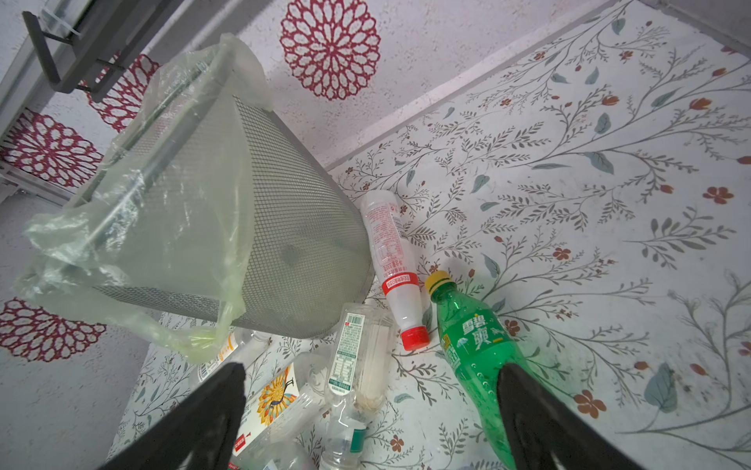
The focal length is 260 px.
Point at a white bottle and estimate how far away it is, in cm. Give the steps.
Position in the image: (392, 255)
Opposite edges: (373, 190), (419, 348)
Size in pixels = sqrt((419 - 373)^2 + (348 - 190)^2) = 165 px
Real size: about 20.2 cm
Depth = focal length * real size / size in pixels = 260 * 20.2 / 165 = 31.8 cm
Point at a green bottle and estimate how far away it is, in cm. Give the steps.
Position in the image: (478, 345)
Opposite edges: (457, 379), (518, 348)
Size in pixels = sqrt((518 - 457)^2 + (379 - 348)^2) = 68 px
Real size: about 5.7 cm
Depth = focal length * real size / size in pixels = 260 * 5.7 / 68 = 21.8 cm
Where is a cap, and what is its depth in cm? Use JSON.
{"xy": [415, 338], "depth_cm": 28.6}
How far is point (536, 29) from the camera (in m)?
0.453
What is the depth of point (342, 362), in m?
0.282
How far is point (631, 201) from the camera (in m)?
0.263
